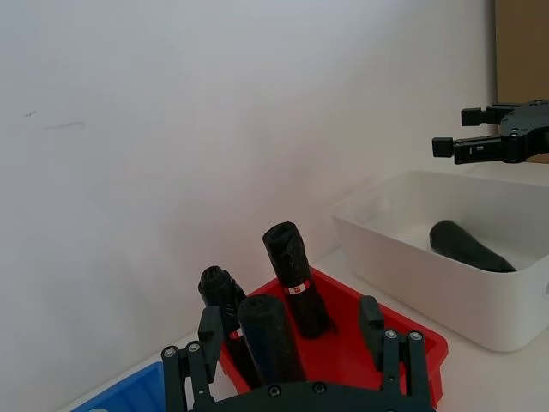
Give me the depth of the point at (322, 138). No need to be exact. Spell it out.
sixty centimetres

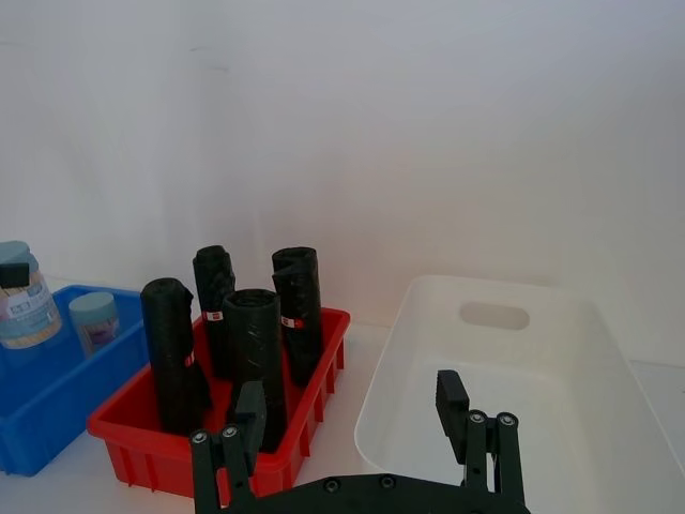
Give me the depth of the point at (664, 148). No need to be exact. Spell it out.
forty-four centimetres

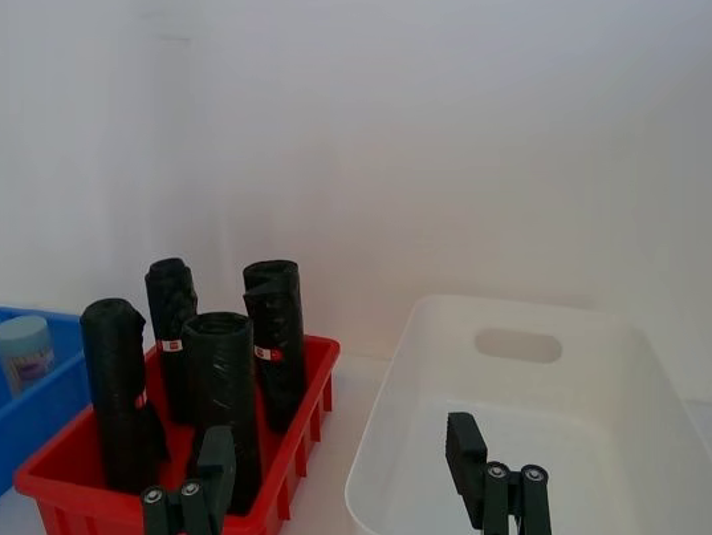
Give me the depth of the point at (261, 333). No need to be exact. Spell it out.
forty-four centimetres

